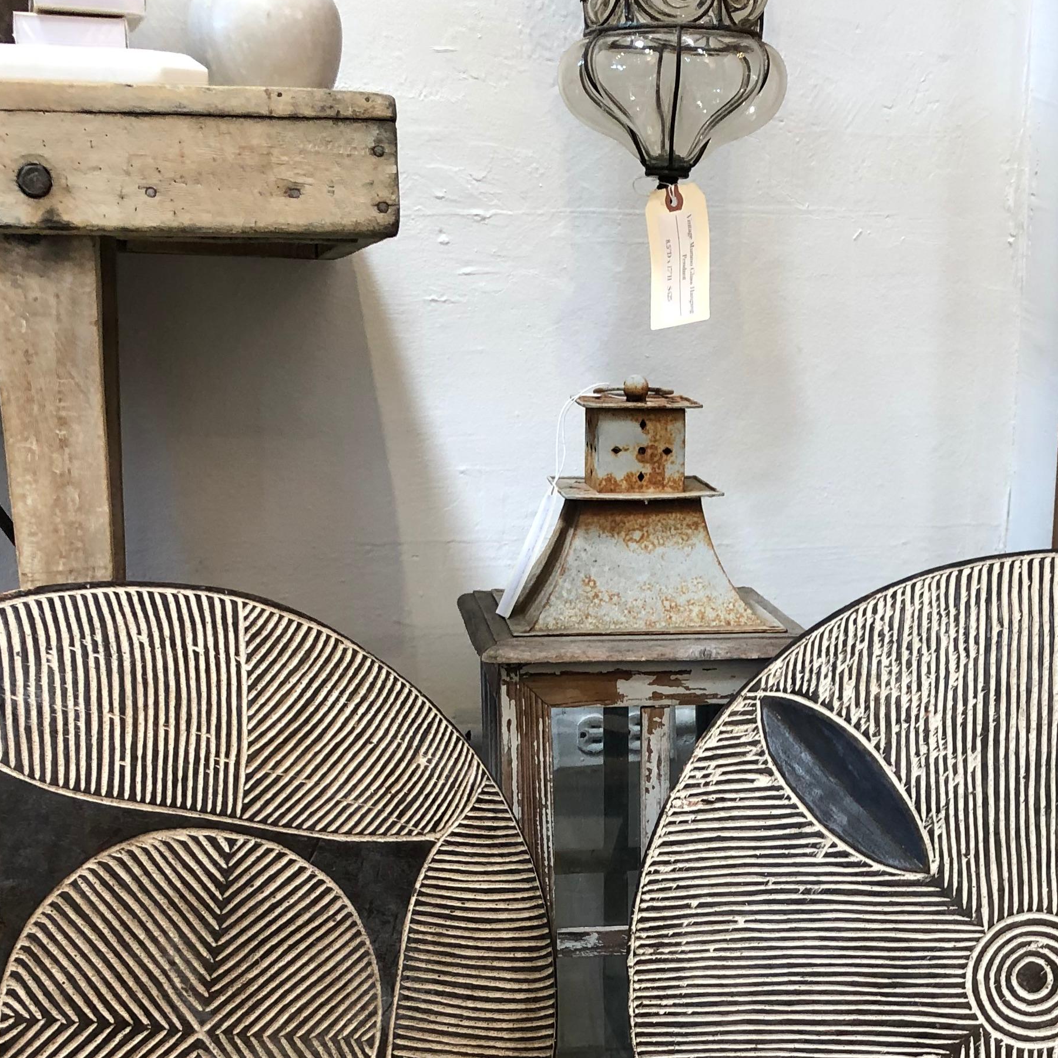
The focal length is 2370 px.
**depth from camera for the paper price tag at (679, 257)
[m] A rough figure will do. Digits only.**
2.08

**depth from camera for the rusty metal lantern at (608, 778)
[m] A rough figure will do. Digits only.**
2.05

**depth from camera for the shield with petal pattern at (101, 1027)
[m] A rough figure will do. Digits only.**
1.67

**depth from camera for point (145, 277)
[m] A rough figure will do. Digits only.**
2.16

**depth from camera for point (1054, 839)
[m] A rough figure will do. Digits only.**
1.77

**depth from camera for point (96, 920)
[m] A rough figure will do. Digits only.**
1.66

